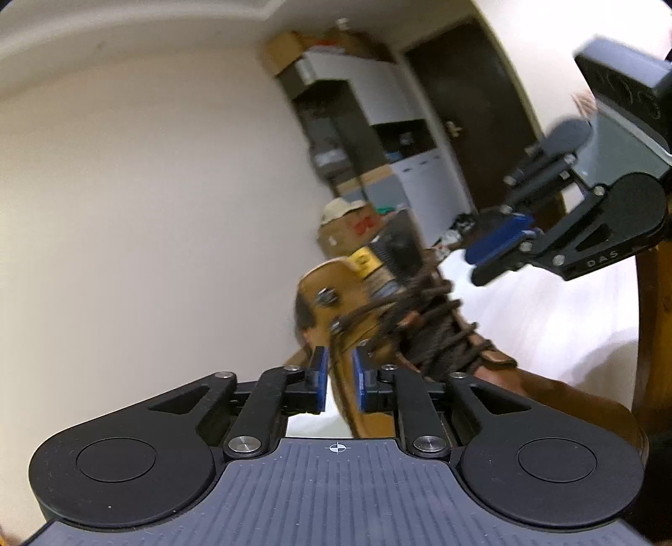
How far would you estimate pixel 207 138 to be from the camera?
188.2 centimetres

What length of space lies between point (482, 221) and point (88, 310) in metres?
3.498

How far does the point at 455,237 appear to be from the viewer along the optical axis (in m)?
2.782

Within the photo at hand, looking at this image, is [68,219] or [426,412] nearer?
[426,412]

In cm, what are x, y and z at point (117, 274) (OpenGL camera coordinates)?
(-121.2, 0.1, -146.2)

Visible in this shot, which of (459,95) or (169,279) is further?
(459,95)

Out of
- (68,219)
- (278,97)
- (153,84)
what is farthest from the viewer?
(278,97)

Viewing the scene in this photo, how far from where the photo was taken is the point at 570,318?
1.044ft

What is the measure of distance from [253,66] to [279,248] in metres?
1.567

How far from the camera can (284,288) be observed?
2.183 m

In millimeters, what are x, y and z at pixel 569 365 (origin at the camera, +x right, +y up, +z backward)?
(254, -99, -266)

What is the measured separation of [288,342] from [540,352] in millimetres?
1971

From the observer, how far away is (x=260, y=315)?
204.8 centimetres

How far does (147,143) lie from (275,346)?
158.6 cm

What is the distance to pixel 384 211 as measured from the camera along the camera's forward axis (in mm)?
2535

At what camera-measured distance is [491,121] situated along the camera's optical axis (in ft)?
9.020

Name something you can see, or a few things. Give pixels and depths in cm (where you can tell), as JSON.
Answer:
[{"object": "dark door", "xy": [474, 125], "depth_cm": 288.6}, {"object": "yellow tongue tag", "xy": [363, 260]}, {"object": "cabinet", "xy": [378, 108], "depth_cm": 252.6}, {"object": "white table", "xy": [545, 318], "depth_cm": 34.9}, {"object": "tan leather boot", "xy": [525, 386]}]

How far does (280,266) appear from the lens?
2180 mm
